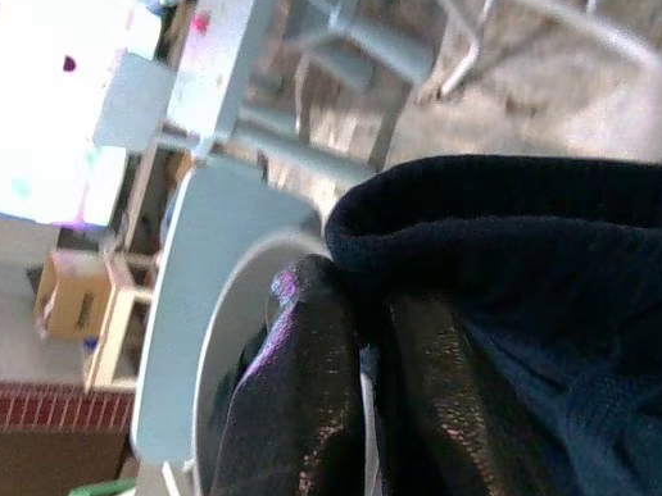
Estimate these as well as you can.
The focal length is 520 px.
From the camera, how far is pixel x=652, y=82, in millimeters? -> It's 817 mm away.
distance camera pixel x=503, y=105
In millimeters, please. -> Close to 1040 mm.
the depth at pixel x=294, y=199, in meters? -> Close to 0.65 m.
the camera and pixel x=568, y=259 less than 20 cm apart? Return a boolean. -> true
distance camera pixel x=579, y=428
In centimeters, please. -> Roughly 11 cm.
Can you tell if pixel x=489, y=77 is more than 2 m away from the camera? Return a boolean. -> false
